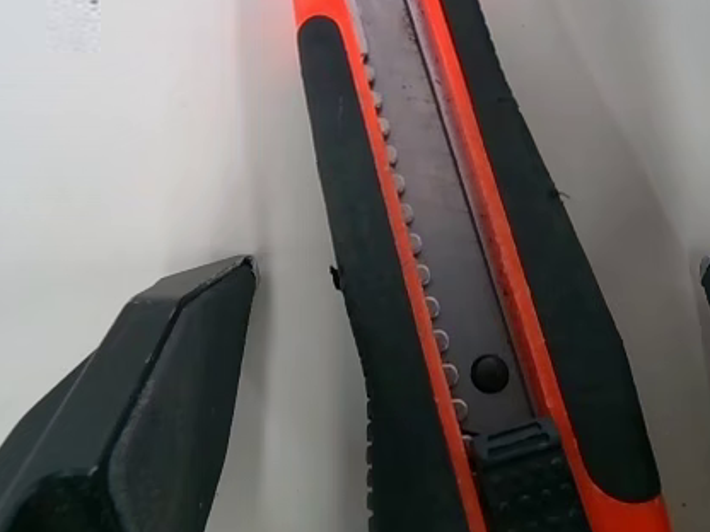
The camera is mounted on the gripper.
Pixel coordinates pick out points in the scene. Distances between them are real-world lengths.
Operator: Distance from pixel <210, 2> to pixel <709, 372>?
Robot: About 0.099 m.
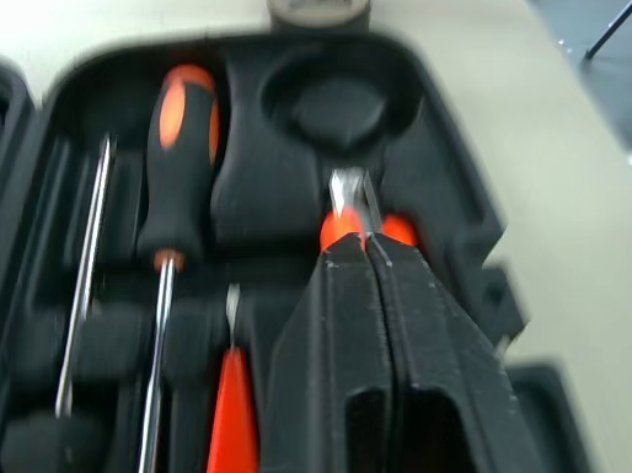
Operator: Distance from the small orange screwdriver at <231, 426> to pixel <525, 50>?
Robot: About 0.208 m.
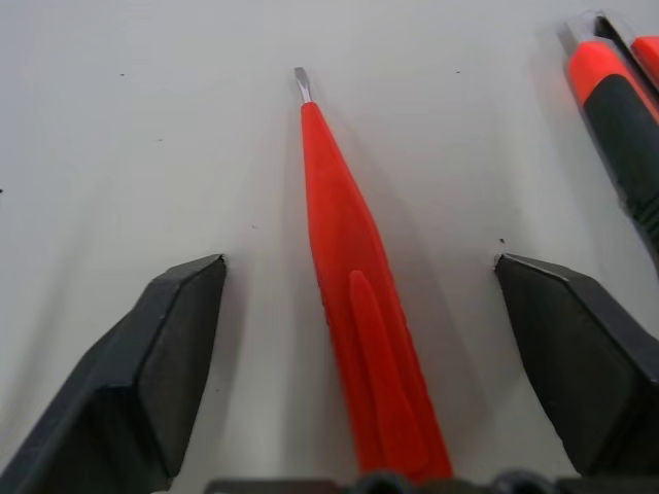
Operator: Distance from the small orange screwdriver at <351, 297> to pixel <314, 239>?
Robot: About 0.019 m.
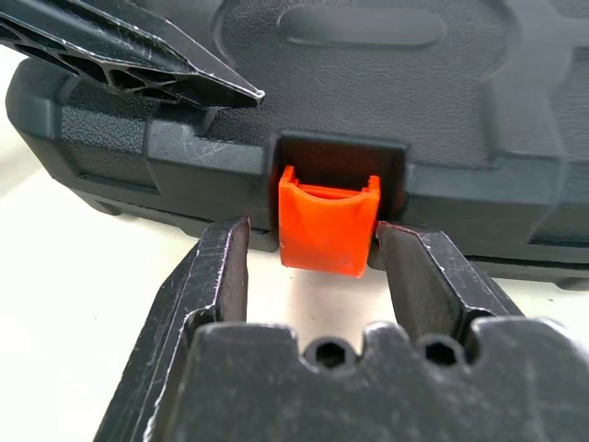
Operator: Distance from pixel <489, 95> to pixel <131, 169>?
Robot: About 0.118 m.
